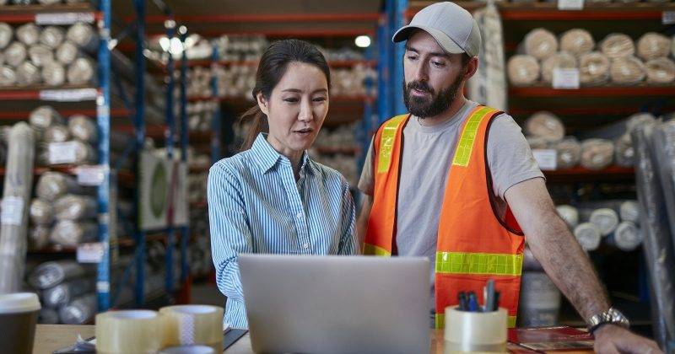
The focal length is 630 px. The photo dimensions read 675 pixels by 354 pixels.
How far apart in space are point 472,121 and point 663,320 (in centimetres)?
250

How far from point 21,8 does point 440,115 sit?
374 centimetres

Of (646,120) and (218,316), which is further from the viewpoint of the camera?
(646,120)

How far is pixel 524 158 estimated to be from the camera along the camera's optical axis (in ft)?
6.57

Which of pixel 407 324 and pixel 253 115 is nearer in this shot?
pixel 407 324

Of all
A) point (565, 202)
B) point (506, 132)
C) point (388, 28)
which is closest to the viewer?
point (506, 132)

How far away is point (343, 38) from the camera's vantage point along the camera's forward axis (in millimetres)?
9312

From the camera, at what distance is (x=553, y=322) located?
13.0 ft

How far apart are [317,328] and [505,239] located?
3.51ft

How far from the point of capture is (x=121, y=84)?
534 cm

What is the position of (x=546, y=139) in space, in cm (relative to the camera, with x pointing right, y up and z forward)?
(138, 25, 418)

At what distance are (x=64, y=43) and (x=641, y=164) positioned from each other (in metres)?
4.08

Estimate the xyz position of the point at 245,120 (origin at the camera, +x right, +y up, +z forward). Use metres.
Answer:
(-0.33, 0.20, 2.27)

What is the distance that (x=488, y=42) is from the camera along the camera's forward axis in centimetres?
401

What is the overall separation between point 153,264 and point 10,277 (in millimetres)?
2190

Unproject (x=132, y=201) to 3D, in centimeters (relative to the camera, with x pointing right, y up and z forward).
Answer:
(-186, -22, 574)

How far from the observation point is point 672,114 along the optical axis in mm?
4309

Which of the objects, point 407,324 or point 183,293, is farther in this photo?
point 183,293

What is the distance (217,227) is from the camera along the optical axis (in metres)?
1.69

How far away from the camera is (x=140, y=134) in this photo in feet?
18.2

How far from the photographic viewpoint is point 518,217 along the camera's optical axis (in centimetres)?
197

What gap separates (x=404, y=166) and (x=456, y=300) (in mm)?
510

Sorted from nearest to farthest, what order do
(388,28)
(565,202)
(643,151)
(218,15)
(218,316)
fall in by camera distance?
(218,316) < (643,151) < (565,202) < (388,28) < (218,15)
